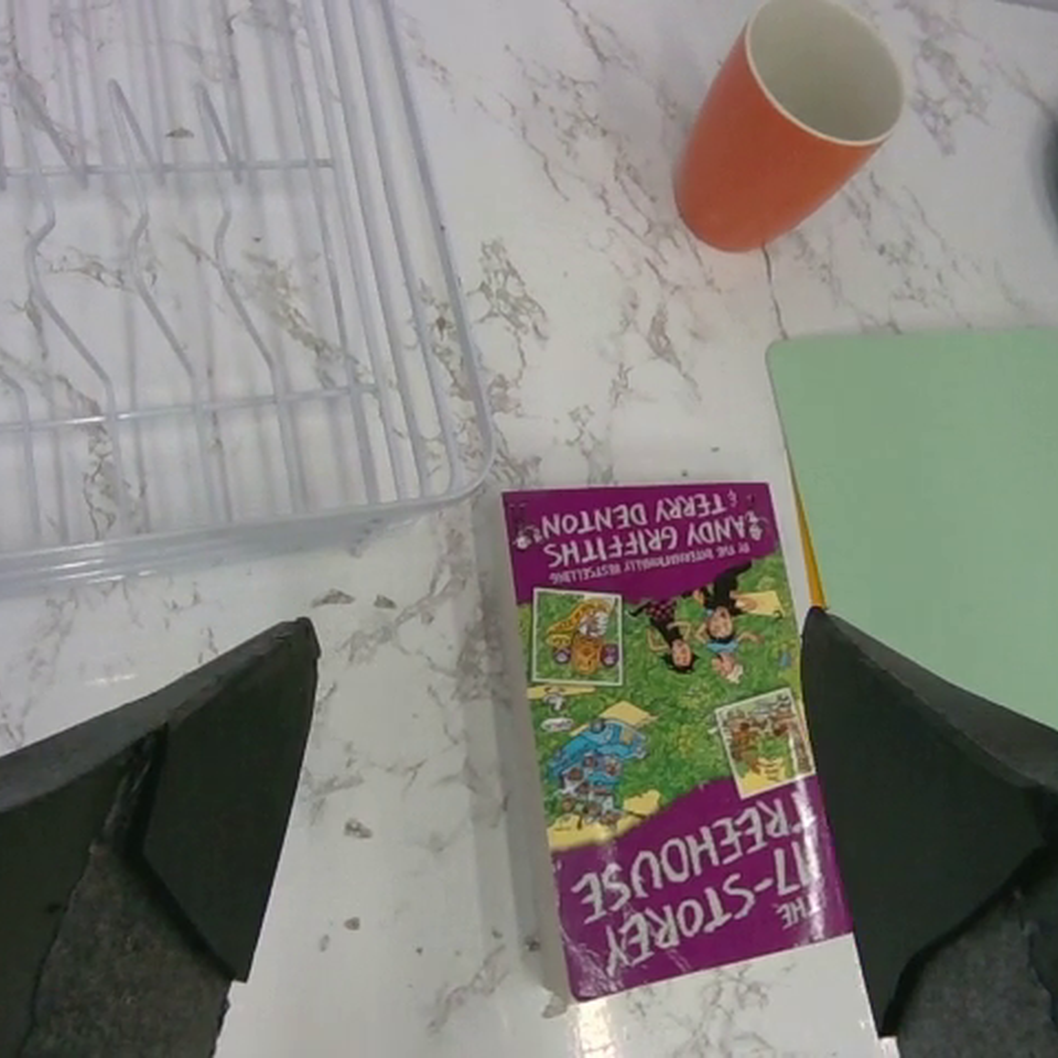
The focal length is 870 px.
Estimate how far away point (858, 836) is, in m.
0.119
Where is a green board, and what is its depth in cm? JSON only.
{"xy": [981, 508], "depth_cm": 45.1}
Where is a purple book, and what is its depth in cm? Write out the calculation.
Pixel: (657, 627)
Edge pixels: (632, 489), (712, 967)
Size in pixels = sqrt((712 - 632)^2 + (967 - 489)^2) = 485 px
True size: about 19.4 cm
Distance from the camera = focal length * true size / size in pixels = 870 * 19.4 / 485 = 34.8 cm
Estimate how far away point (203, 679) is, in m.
0.113
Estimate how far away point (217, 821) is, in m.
0.107
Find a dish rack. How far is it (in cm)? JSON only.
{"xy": [159, 329], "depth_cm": 36.4}
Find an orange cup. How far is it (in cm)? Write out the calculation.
Pixel: (805, 98)
Edge pixels: (712, 87), (851, 171)
Size in pixels = sqrt((851 - 712)^2 + (171 - 87)^2) = 162 px
True size: about 7.5 cm
Distance from the camera = focal length * true size / size in pixels = 870 * 7.5 / 162 = 40.3 cm
